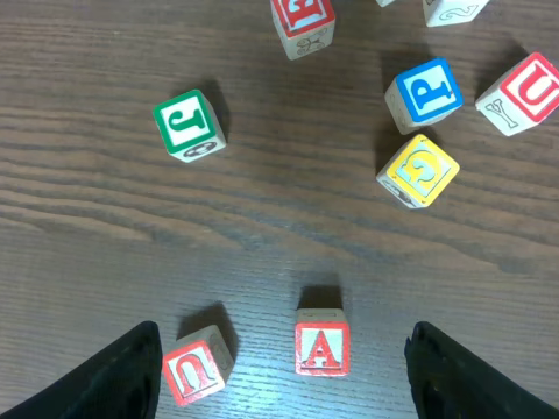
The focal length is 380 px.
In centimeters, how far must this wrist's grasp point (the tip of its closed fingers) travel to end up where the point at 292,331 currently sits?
15.0

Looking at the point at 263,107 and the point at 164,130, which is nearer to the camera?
the point at 164,130

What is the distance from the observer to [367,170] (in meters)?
0.238

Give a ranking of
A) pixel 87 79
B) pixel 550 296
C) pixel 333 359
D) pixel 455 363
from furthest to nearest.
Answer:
pixel 87 79 > pixel 550 296 > pixel 333 359 > pixel 455 363

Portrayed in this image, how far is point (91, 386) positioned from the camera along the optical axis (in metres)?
0.067

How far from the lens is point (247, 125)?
24.3 cm

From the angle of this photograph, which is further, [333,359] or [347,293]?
[347,293]

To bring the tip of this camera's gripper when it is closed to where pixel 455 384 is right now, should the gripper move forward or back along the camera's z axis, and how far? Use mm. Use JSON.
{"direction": "back", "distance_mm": 29}

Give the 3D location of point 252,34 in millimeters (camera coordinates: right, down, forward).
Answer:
(-18, -114, 245)

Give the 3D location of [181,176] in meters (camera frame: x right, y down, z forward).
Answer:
(-0.064, -0.021, 0.245)

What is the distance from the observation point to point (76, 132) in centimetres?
25.0

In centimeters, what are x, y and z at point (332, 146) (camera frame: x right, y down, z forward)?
(3.3, -4.0, 24.0)

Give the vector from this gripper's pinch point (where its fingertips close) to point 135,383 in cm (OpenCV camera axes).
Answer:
(-3.1, 0.5, -1.1)

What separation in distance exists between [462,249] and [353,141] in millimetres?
96

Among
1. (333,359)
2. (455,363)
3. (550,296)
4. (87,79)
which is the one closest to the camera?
(455,363)

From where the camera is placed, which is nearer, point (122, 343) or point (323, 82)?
point (122, 343)

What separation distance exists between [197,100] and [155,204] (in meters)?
0.074

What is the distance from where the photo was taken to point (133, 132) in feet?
0.812

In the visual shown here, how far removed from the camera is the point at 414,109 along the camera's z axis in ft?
0.682

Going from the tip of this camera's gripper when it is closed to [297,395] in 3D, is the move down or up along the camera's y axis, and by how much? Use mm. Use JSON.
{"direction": "down", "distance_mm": 83}

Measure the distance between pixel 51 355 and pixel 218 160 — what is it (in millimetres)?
169

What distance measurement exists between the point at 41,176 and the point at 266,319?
0.176 meters

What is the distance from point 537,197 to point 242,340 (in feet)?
0.671

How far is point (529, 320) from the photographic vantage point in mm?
230

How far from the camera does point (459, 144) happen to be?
235 mm

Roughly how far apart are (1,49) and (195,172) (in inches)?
6.25

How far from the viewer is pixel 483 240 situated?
23.3 centimetres
